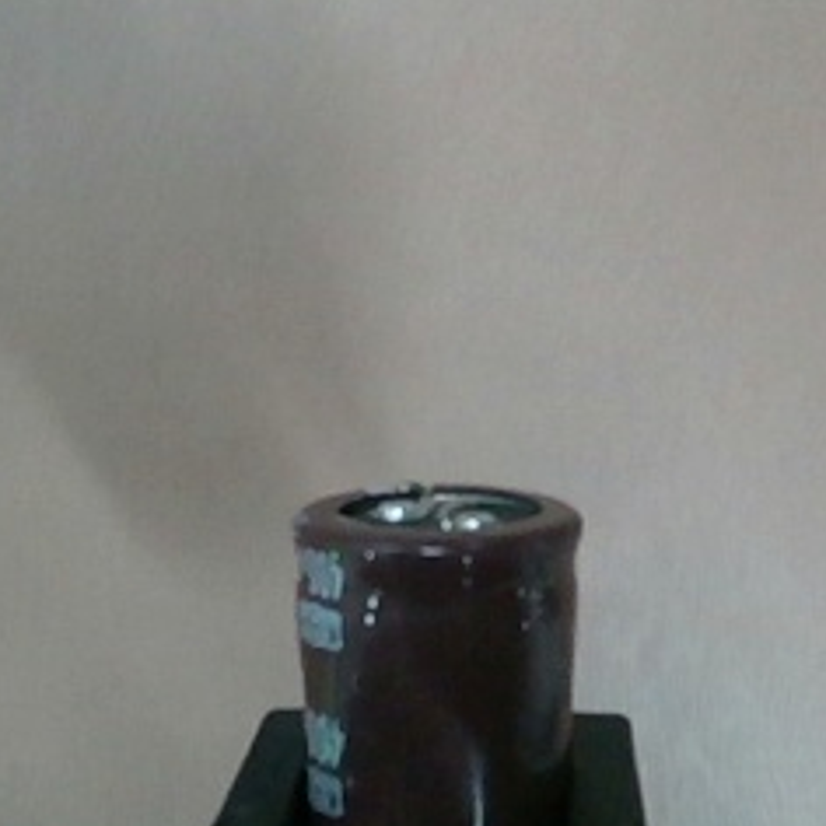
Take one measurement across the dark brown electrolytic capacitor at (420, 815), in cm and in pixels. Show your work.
Actual span ~ 2.6 cm
Endpoints: (309, 815), (572, 815)
Span in the image = 572 - 309 = 263 px
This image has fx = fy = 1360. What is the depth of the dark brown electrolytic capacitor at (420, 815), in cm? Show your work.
Distance = focal length * actual span / span in the image = 1360 * 2.6 / 263 = 13.4 cm
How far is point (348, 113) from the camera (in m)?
0.214
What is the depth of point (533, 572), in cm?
13.1
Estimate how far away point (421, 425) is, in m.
0.223
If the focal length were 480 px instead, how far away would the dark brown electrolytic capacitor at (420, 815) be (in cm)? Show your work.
Distance = focal length * actual span / span in the image = 480 * 2.6 / 263 = 4.7 cm
